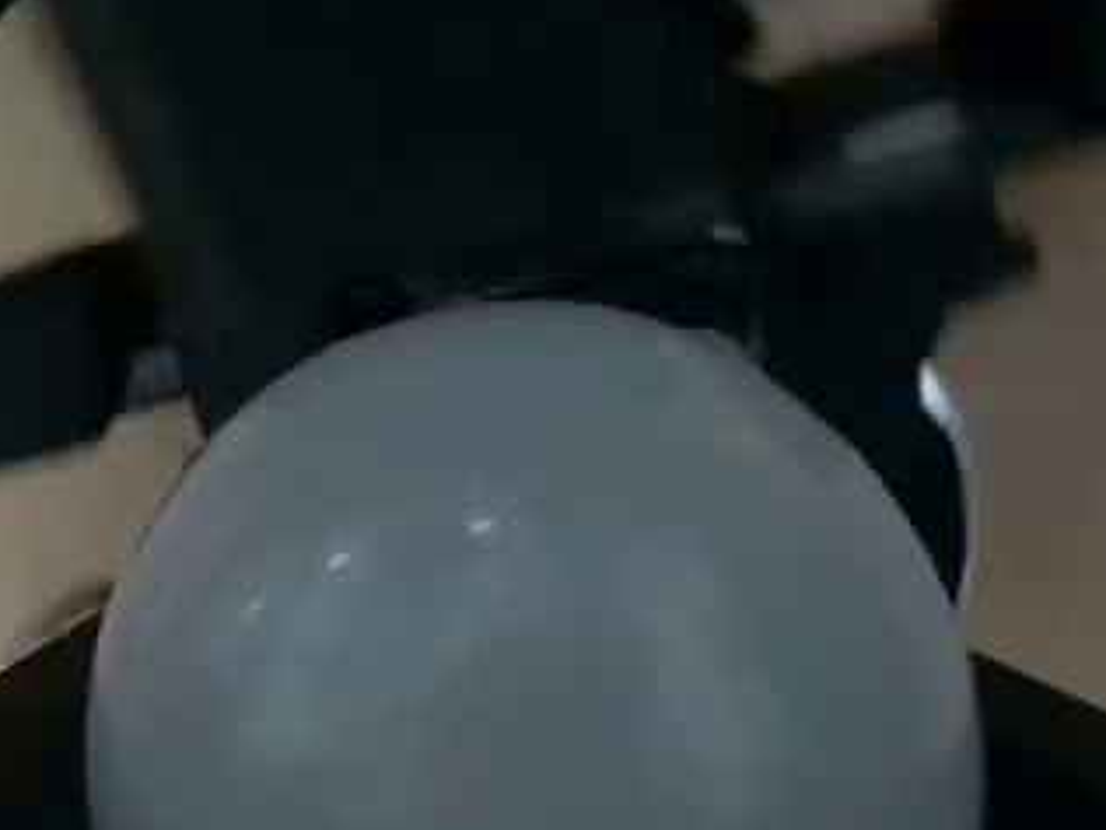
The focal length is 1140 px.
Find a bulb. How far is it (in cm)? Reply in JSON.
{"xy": [537, 712], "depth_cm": 6.5}
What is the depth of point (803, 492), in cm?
7.3
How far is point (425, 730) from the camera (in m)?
0.066
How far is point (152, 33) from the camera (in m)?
0.089
